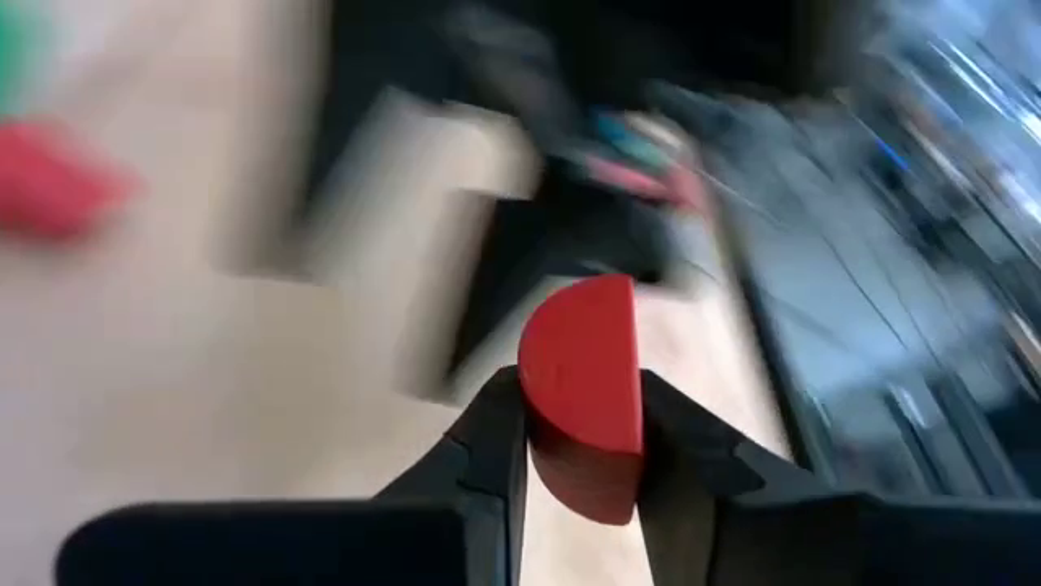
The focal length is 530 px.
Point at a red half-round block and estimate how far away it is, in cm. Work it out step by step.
Location: (576, 360)
Edge pixels: (573, 286), (589, 518)
Apparent size = sqrt((589 - 573)**2 + (518 - 286)**2) = 233 px
True size ~ 4.2 cm
Distance = focal length * true size / apparent size = 530 * 4.2 / 233 = 9.6 cm
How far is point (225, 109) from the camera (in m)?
0.252
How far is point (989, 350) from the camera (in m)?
2.277
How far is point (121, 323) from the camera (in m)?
0.183
